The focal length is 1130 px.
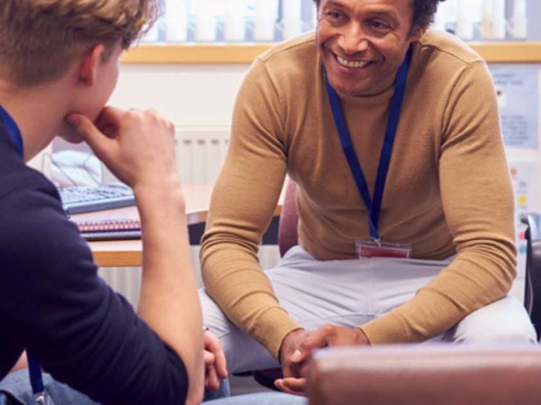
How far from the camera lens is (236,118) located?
2.04 metres

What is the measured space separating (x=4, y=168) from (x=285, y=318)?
2.61 ft

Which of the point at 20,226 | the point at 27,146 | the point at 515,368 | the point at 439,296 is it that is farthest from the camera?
the point at 439,296

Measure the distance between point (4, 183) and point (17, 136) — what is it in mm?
159

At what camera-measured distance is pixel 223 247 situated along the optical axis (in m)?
2.00

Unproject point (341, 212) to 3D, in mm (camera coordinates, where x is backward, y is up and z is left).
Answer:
(-2077, -18, -131)

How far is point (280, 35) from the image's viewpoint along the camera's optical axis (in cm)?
351

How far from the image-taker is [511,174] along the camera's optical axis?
340 centimetres

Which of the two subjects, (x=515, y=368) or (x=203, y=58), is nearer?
(x=515, y=368)

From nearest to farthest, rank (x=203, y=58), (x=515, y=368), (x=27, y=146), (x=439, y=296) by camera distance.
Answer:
(x=515, y=368) < (x=27, y=146) < (x=439, y=296) < (x=203, y=58)

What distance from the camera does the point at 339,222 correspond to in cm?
208

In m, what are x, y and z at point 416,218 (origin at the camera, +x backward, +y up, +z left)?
(-2.06, -0.03, -0.27)

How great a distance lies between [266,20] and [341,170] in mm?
1546

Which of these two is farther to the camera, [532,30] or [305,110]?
[532,30]

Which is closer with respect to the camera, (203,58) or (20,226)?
(20,226)

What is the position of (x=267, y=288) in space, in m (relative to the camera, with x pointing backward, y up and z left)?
(-1.95, -0.15, 0.00)

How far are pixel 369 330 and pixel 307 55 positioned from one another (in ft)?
1.77

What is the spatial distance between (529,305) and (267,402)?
93 cm

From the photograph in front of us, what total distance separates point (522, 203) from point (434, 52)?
148 centimetres

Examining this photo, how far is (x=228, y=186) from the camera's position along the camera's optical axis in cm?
203

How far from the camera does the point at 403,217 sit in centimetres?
206

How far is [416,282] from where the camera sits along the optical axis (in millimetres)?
2027

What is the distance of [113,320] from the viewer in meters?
1.18
